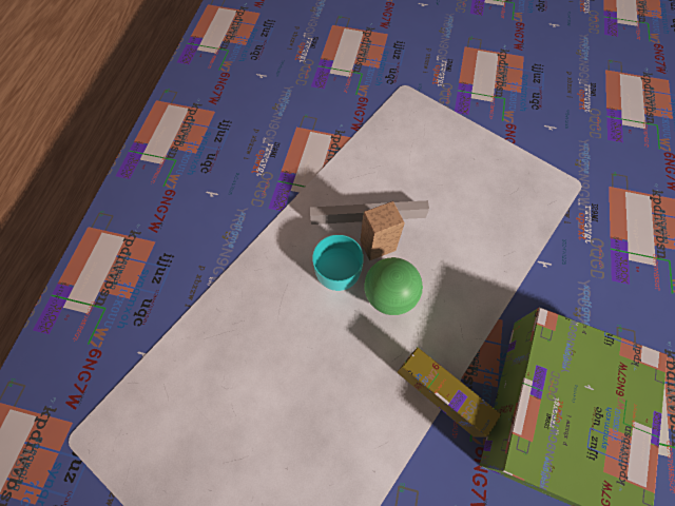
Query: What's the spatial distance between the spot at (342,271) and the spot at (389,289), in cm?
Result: about 7 centimetres
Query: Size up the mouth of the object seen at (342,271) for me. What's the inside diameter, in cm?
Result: about 5 centimetres
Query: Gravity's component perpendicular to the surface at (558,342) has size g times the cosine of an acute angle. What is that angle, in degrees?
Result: about 0°
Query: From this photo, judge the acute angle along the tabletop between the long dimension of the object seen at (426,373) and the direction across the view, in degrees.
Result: about 40°
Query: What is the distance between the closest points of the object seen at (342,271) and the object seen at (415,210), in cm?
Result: about 3 centimetres
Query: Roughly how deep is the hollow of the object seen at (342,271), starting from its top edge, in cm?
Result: about 3 centimetres
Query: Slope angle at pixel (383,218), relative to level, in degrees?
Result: about 0°
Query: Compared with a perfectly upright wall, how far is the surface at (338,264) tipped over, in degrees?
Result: about 90°
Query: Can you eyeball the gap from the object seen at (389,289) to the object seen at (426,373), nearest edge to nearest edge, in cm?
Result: about 3 centimetres
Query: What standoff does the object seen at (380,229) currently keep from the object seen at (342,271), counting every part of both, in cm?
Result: about 1 centimetre
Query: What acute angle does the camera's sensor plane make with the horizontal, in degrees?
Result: about 24°
